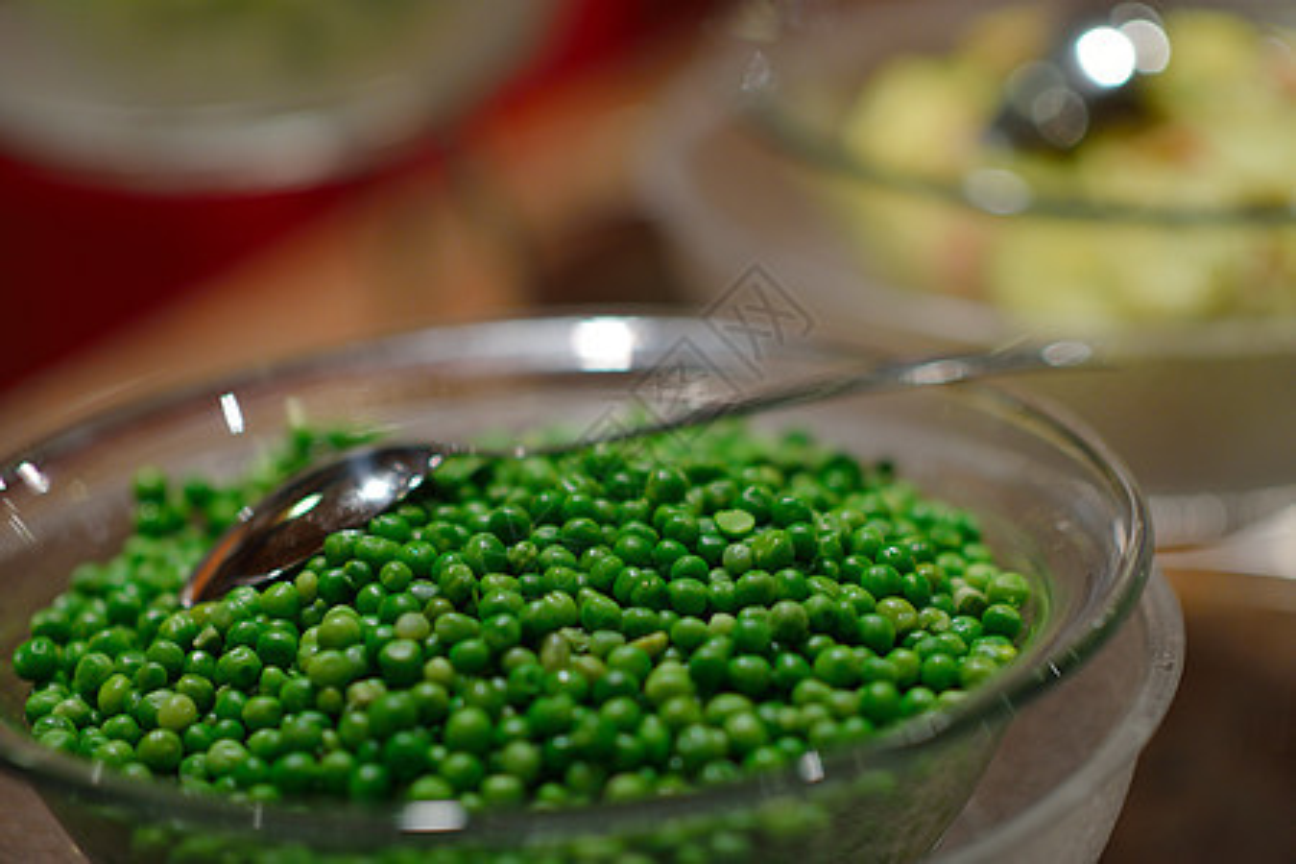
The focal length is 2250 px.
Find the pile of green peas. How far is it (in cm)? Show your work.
Position in the image: (531, 632)
Edges: (21, 675), (1023, 580)
Span in pixels = sqrt((1023 - 21)**2 + (675 - 580)**2) = 1006 px
Real span ~ 18.6 cm
Depth = focal length * real span / span in pixels = 2250 * 18.6 / 1006 = 41.6 cm
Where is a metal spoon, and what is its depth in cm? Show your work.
Position in the image: (407, 465)
Edges: (191, 577), (1081, 344)
Span in pixels = sqrt((1081 - 191)**2 + (577 - 344)**2) = 920 px
Real span ~ 18.7 cm
Depth = focal length * real span / span in pixels = 2250 * 18.7 / 920 = 45.7 cm
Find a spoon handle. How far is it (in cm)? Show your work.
Position in the image: (865, 381)
Edges: (548, 450), (1090, 347)
Span in pixels = sqrt((1090 - 548)**2 + (450 - 347)**2) = 552 px
Real span ~ 11.8 cm
Depth = focal length * real span / span in pixels = 2250 * 11.8 / 552 = 48.1 cm
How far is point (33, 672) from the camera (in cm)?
43.8
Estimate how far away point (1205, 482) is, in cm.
60.9
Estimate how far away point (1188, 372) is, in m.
0.596
